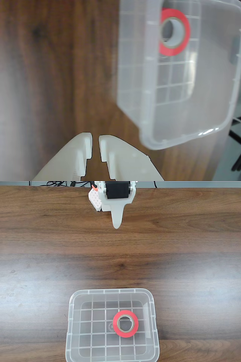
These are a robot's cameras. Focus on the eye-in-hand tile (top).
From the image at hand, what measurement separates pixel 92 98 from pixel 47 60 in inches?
3.26

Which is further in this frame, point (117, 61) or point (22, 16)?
point (117, 61)

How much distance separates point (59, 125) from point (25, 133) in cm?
5.6

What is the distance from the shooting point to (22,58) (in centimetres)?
18.8

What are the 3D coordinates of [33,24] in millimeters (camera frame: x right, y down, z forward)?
(-101, -73, 178)

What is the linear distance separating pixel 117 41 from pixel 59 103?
11.6cm

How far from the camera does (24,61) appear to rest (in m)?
0.19

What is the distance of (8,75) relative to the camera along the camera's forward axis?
186 mm

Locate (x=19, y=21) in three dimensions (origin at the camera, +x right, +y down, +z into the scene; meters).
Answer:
(-0.117, -0.077, 0.167)

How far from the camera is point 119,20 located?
216 millimetres

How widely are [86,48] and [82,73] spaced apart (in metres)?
0.03

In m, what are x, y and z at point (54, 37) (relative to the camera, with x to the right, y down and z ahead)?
(-0.077, -0.059, 0.196)

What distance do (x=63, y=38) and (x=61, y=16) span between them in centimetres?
2.8

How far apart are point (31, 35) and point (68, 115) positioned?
123mm

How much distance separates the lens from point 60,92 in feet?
0.73

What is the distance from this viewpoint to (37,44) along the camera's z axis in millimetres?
190

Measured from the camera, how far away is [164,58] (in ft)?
0.84

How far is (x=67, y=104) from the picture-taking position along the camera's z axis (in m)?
0.23

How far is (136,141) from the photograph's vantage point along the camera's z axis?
31.9 centimetres
